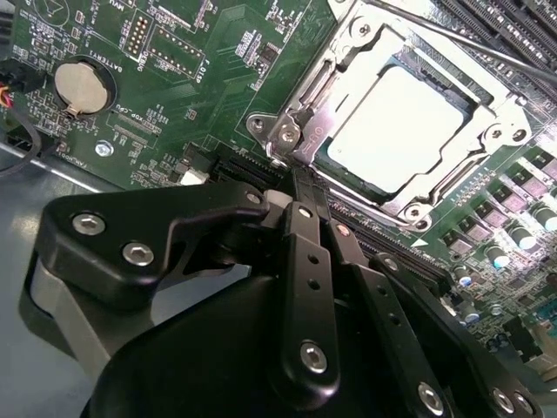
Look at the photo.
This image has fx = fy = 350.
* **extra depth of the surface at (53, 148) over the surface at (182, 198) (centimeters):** 6
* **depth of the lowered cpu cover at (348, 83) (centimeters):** 13
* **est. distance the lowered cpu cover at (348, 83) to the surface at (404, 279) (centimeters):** 7
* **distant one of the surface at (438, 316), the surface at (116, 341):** surface at (438, 316)
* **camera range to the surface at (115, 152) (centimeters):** 15
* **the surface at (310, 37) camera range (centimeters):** 13
